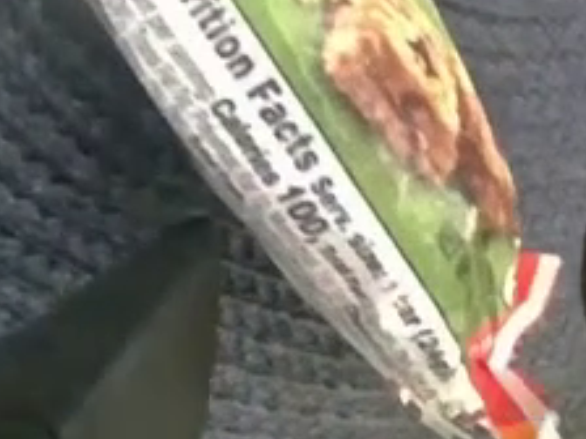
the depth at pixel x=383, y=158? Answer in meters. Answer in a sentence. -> The estimated depth of pixel x=383, y=158 from the camera is 0.09m.
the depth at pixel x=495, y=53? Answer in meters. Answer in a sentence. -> The estimated depth of pixel x=495, y=53 from the camera is 0.12m.
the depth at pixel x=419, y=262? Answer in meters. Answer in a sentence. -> The estimated depth of pixel x=419, y=262 from the camera is 0.09m.
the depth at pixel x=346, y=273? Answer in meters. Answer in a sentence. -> The estimated depth of pixel x=346, y=273 from the camera is 0.09m.
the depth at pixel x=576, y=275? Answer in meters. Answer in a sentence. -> The estimated depth of pixel x=576, y=275 from the camera is 0.14m.
